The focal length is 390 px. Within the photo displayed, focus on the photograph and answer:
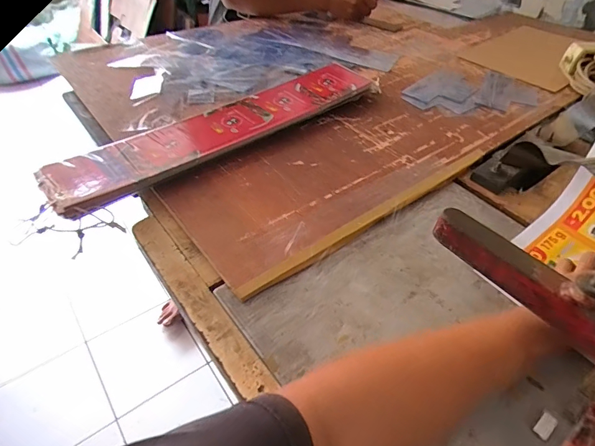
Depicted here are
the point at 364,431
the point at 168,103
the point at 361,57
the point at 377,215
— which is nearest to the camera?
the point at 364,431

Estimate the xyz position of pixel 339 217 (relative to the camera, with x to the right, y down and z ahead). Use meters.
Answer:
(0.056, -0.008, 0.522)

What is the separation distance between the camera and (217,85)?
0.78 meters

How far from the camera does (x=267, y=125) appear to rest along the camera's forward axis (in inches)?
25.01

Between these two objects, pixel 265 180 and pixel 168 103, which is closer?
pixel 265 180

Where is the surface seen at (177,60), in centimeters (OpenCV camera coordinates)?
(-26.8, -36.2, 86.9)

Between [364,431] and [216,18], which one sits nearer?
[364,431]

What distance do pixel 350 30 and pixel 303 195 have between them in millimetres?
714

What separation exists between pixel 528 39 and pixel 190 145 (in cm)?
95.4

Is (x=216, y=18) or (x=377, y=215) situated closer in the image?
(x=377, y=215)

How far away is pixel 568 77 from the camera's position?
84.3 centimetres

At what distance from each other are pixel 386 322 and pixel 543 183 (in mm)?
393

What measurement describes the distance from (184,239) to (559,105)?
75.5cm

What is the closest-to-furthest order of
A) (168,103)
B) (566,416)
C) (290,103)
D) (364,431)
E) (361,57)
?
(364,431) → (566,416) → (290,103) → (168,103) → (361,57)

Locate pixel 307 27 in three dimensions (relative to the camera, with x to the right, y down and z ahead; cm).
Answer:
(2.7, -53.7, 106.9)

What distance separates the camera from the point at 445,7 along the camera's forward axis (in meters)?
1.25

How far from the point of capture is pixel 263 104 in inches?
26.69

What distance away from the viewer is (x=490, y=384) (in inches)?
13.15

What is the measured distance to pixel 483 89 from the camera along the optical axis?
805 mm

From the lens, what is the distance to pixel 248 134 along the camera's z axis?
2.063ft

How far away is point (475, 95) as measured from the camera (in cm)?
78.7

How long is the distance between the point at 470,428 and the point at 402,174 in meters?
0.36

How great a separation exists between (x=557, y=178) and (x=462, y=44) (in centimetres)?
53.4
